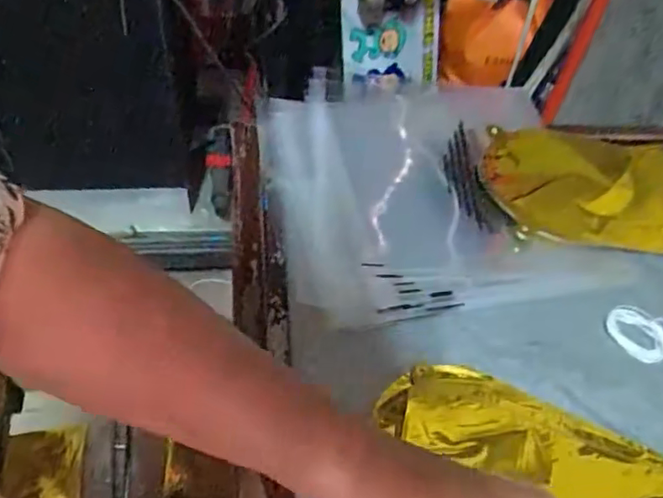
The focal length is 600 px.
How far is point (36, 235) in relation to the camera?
0.27 metres

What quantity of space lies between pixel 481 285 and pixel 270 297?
0.15 metres

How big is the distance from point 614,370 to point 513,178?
170 mm

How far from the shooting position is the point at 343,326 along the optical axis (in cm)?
39.1

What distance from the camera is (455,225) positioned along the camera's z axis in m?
0.46

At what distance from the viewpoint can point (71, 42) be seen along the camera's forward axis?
93.0 cm

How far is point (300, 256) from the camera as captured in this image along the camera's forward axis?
424 millimetres

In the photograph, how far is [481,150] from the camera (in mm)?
510

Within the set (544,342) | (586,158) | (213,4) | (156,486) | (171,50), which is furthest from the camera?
(213,4)

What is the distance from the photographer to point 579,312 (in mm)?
418

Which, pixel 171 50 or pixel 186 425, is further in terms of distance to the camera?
pixel 171 50

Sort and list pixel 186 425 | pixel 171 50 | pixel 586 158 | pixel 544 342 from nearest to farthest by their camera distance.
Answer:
1. pixel 186 425
2. pixel 544 342
3. pixel 586 158
4. pixel 171 50

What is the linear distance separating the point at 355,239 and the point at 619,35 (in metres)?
0.56

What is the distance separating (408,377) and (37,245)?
223mm

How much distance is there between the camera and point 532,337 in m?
0.40

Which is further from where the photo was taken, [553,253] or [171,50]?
[171,50]

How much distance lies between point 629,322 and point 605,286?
0.03m

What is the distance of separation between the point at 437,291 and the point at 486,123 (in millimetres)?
193

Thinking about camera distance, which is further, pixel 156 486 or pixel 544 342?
pixel 156 486

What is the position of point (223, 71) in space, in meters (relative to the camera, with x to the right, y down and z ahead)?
(-0.178, -0.294, 0.989)

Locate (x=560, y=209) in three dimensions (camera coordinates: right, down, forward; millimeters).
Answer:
(183, -31, 475)

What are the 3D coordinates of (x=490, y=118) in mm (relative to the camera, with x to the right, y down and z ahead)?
(141, -116, 530)

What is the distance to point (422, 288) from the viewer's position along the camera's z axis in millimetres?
411
